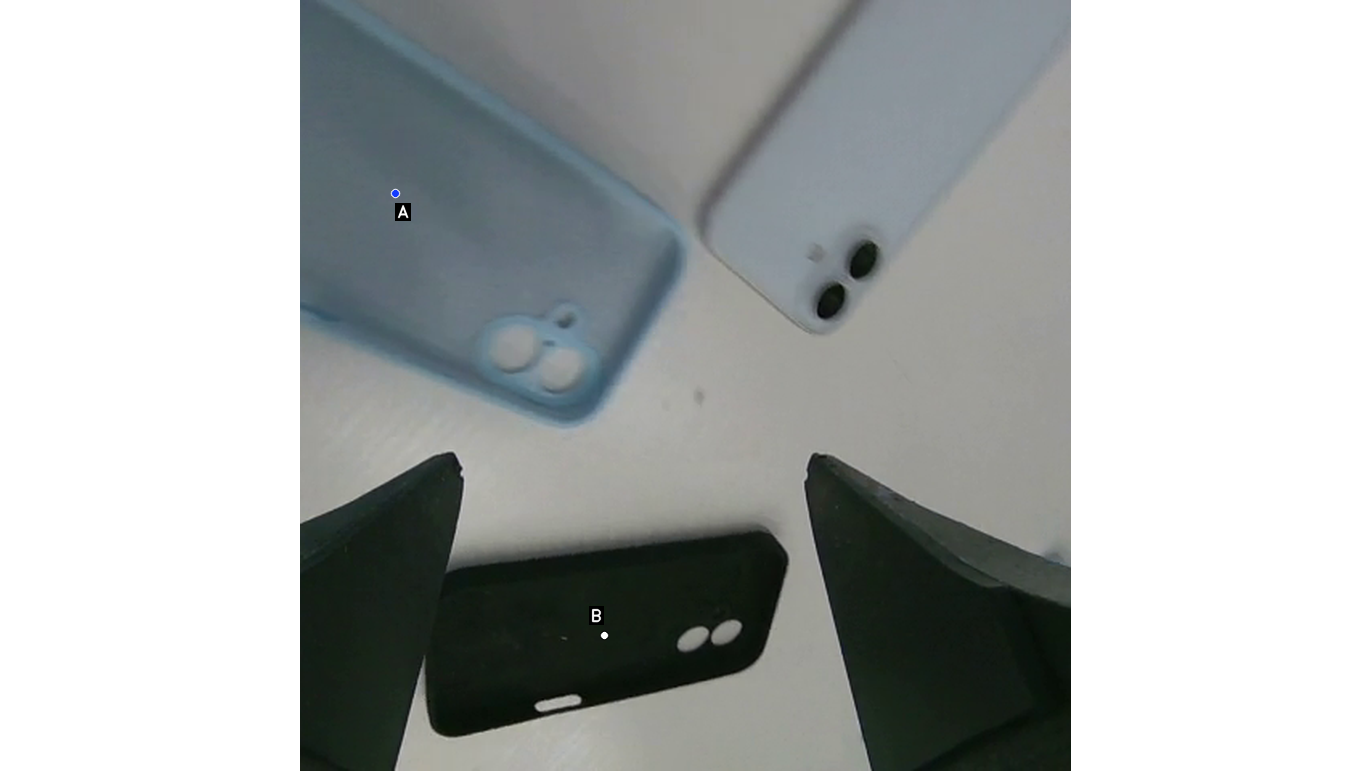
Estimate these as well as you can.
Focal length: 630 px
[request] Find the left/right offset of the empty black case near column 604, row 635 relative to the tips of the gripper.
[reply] 1.3 cm to the left
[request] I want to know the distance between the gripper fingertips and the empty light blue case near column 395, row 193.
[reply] about 9.5 cm
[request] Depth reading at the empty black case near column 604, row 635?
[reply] about 26.3 cm
